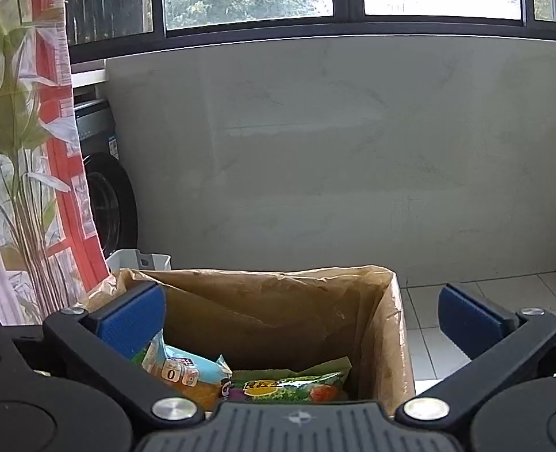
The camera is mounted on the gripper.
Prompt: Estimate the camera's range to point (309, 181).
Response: approximately 156.9 centimetres

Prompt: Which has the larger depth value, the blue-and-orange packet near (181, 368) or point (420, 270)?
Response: point (420, 270)

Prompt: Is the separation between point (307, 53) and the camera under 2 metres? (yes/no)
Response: yes

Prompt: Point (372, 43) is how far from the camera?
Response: approximately 135.0 centimetres

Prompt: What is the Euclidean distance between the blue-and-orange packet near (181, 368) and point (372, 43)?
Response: approximately 131.0 centimetres

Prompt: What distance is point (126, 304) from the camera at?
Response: approximately 10.4 centimetres

